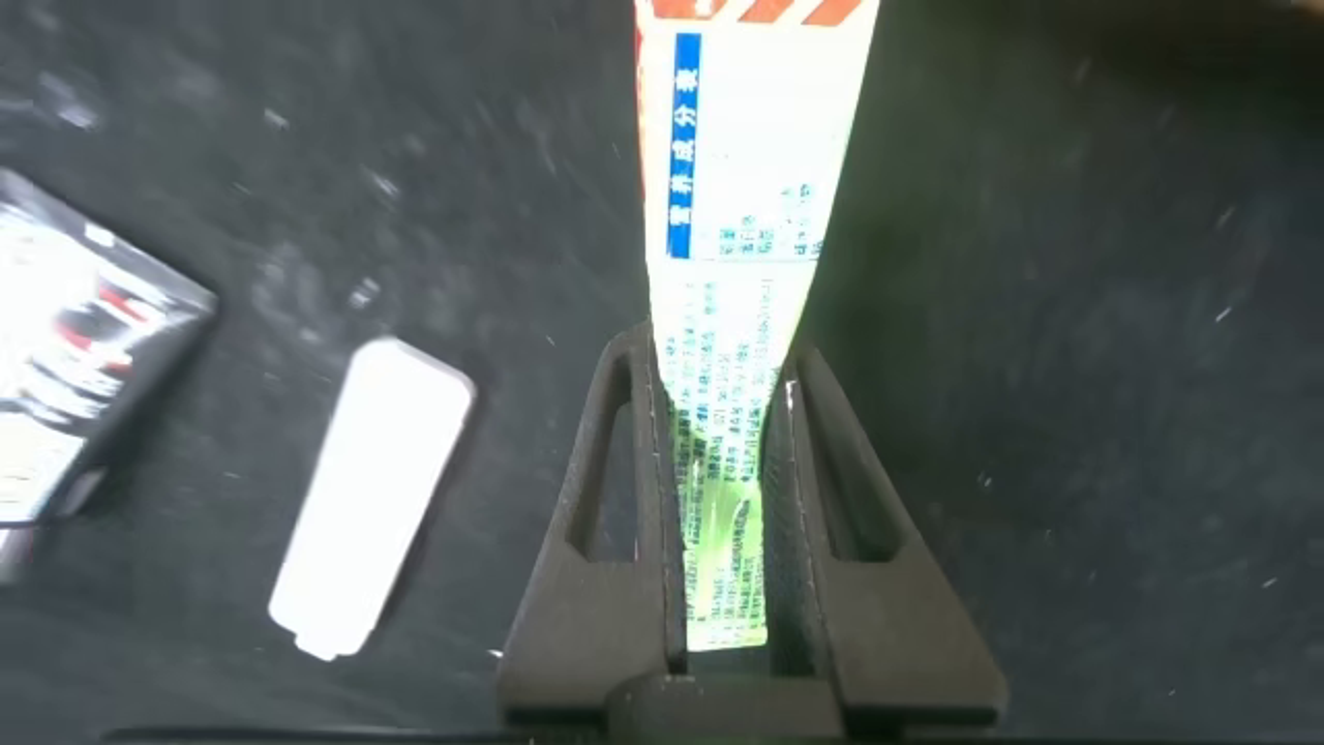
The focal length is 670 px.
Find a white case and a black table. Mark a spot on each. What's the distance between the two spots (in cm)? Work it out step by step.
White case: at (373, 497), depth ≈ 22.8 cm
Black table: at (1097, 373), depth ≈ 19.0 cm
Gap across the image ≈ 22.6 cm
Depth gap = 22.8 − 19.0 = 3.8 cm
Total distance = √(gap across the image² + depth gap²) = √(22.6² + 3.8²) = 22.9 cm
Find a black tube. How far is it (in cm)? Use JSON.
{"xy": [75, 383], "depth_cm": 21.1}
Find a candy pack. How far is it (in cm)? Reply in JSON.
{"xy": [731, 309], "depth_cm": 9.8}
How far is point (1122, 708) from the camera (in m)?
0.228
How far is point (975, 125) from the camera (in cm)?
17.2
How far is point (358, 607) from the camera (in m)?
0.246
